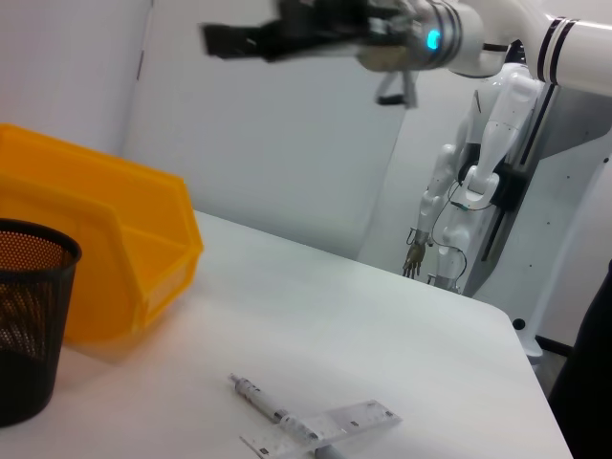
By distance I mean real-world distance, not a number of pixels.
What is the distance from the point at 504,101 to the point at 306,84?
3.994 ft

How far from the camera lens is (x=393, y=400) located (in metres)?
0.507

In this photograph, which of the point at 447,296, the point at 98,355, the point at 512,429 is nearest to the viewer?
the point at 98,355

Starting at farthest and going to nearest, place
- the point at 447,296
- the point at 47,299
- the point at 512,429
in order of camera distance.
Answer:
the point at 447,296 > the point at 512,429 > the point at 47,299

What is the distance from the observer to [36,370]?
0.355m

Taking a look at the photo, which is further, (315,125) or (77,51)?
(315,125)

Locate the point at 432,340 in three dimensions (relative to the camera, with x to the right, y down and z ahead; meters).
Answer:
(0.150, 0.123, 0.657)

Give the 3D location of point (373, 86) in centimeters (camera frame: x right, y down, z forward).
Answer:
(10.6, -20.8, 83.4)

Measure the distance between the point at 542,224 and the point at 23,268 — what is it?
1.920 metres

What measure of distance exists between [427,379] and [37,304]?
0.369 metres

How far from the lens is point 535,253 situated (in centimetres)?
204.5

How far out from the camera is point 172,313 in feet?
1.796

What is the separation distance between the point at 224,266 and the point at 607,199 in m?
2.547

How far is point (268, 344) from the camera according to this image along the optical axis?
0.539 meters

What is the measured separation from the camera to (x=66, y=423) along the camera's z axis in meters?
0.368

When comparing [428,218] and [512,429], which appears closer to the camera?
[512,429]

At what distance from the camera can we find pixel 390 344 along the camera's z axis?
24.19 inches

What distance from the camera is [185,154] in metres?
0.906

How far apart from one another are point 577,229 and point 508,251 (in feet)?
0.765

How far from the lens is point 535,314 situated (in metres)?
2.094

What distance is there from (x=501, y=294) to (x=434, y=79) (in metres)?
0.997

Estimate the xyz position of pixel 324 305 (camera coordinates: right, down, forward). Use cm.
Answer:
(2.9, 8.4, 66.4)
